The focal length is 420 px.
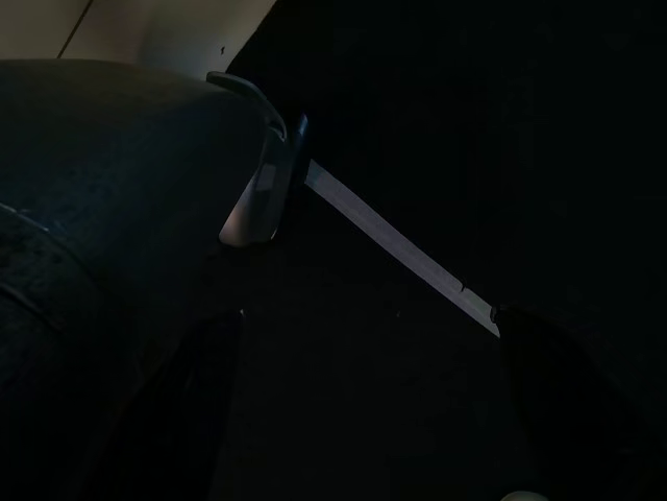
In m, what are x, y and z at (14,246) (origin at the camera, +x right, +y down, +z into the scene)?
(-0.066, 0.001, 0.086)

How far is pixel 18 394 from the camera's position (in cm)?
9.4

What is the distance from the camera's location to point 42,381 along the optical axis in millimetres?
83

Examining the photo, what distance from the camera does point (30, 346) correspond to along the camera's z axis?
3.32 inches

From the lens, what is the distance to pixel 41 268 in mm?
83

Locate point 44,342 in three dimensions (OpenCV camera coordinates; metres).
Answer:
(-0.058, 0.020, 0.083)

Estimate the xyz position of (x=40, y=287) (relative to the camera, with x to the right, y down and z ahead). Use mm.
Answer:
(-58, 9, 83)

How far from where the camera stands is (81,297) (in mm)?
87

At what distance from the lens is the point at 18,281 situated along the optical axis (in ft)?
0.276

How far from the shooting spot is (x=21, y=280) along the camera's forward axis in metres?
0.084

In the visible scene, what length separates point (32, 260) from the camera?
3.29 inches

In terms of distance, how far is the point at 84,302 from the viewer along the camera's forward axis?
0.088 metres
